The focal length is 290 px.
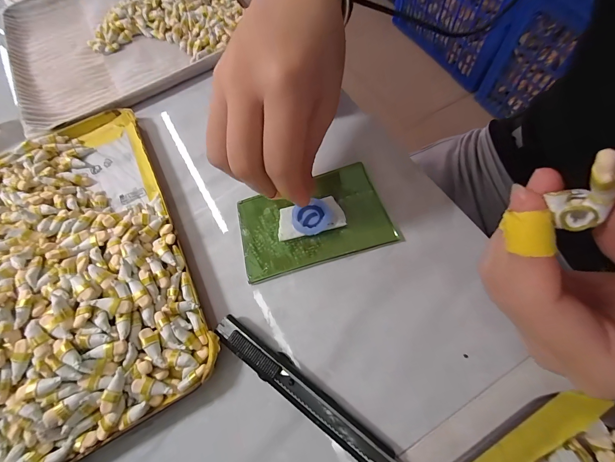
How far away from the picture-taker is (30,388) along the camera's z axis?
0.153 m

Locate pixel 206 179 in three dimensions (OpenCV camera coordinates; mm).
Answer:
(-82, -43, 236)

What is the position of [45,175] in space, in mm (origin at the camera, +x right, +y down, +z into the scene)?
(-205, -44, 226)

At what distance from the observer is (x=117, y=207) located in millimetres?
227

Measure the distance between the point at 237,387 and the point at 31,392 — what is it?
105mm

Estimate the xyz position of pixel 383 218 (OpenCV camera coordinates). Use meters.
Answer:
(0.054, -0.009, 0.202)

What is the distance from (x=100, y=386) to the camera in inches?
6.31

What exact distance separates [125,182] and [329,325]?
19.6 centimetres

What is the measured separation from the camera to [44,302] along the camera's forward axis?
172 mm

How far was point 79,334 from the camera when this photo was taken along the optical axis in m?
0.163

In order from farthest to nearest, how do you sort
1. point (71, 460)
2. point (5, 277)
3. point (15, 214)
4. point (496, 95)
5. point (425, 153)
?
point (496, 95) → point (425, 153) → point (15, 214) → point (5, 277) → point (71, 460)

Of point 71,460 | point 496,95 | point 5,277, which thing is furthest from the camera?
point 496,95

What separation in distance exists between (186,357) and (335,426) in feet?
0.301

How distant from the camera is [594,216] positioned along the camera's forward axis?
9.3cm

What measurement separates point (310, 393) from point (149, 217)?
0.523 feet

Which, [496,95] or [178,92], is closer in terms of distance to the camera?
[178,92]

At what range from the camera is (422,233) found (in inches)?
7.87

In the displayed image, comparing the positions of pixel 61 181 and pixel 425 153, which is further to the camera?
pixel 425 153

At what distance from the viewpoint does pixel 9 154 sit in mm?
241

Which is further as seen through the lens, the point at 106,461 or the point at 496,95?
the point at 496,95

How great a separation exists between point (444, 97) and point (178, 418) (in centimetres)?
134.5

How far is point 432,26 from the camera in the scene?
3.901 ft

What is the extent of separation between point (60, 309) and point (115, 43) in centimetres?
28.7
